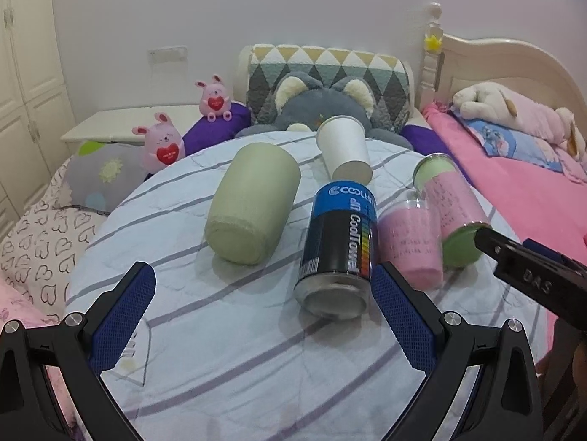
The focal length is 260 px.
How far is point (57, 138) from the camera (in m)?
1.410
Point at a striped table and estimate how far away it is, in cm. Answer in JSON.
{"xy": [250, 367], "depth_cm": 15.5}
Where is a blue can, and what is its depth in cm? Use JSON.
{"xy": [337, 249], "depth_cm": 17.3}
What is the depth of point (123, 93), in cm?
135.8
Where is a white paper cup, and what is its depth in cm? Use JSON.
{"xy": [345, 154], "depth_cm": 29.4}
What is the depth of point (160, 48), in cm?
114.9
